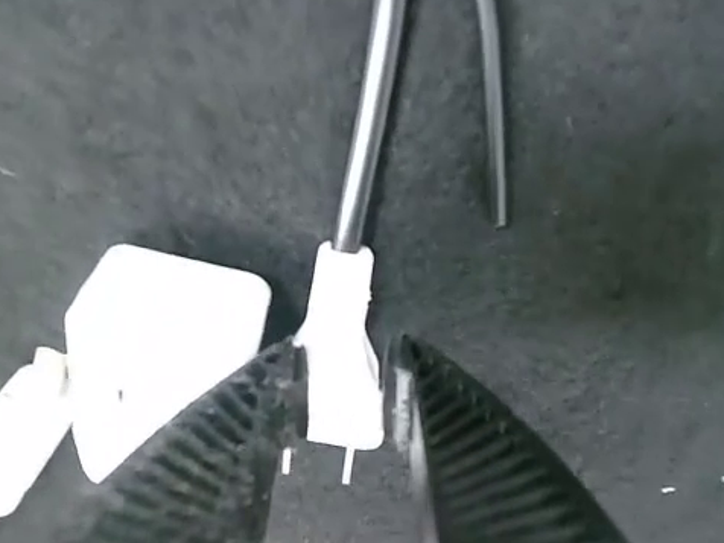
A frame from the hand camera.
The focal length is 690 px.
what depth is the plug at pixel x=339, y=358 at
Use m.
approx. 0.125 m

Depth estimate for the surface at x=473, y=193, please. Use m.
approx. 0.114 m

Give me the depth of the socket at pixel x=161, y=335. Use m.
approx. 0.118 m

closest to cam between the surface at x=527, y=38 and the surface at x=55, y=295?
the surface at x=527, y=38

How far is the surface at x=706, y=84 from me, looking through this camera in m?
approx. 0.102 m

Is it the surface at x=680, y=309 or the surface at x=660, y=540 that's closer to the camera?
the surface at x=680, y=309

For the log: distance between the plug at pixel x=339, y=358 and the socket at pixel x=161, y=335 in m?
approx. 0.031 m

